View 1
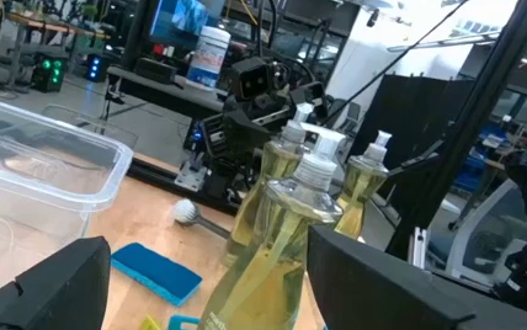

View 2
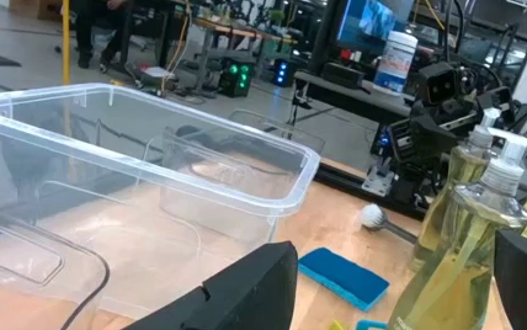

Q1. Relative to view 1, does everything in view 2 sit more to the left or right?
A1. Right.

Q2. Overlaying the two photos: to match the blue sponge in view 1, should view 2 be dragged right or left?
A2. Left.

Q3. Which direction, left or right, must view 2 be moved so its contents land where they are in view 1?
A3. Left.

